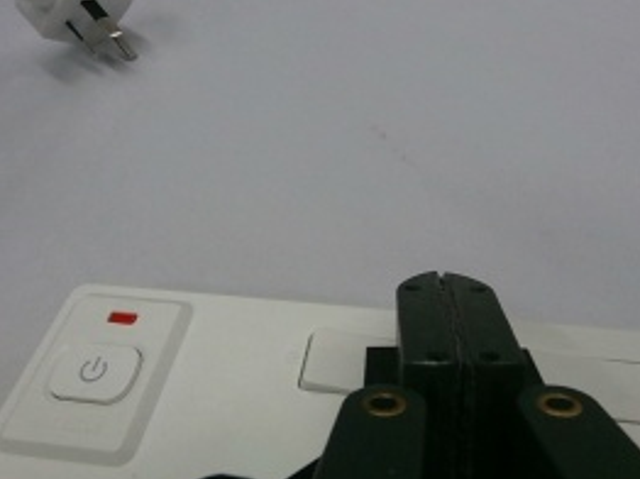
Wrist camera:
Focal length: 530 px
Input: depth from camera for the plug at (62, 23)
Output: 8.5 inches
Input: What's the range from the camera to the power button at (96, 370)?
Output: 4.4 inches
Input: Give me a length estimate for the power button at (96, 370).
Output: 0.7 inches
